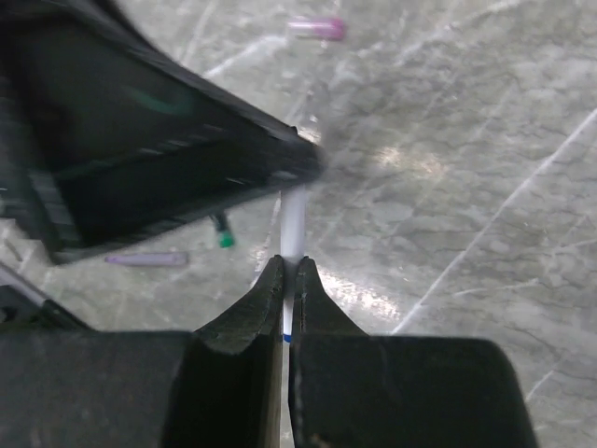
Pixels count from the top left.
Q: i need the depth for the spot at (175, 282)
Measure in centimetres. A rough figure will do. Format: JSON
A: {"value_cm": 33}
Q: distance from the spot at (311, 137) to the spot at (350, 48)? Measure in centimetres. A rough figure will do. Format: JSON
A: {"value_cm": 7}
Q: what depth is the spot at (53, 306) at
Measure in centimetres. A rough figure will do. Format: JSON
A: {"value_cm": 41}
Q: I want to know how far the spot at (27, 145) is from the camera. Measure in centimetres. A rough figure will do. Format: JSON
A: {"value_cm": 9}
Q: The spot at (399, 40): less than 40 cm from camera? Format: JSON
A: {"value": true}
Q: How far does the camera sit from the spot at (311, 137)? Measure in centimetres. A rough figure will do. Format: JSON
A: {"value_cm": 27}
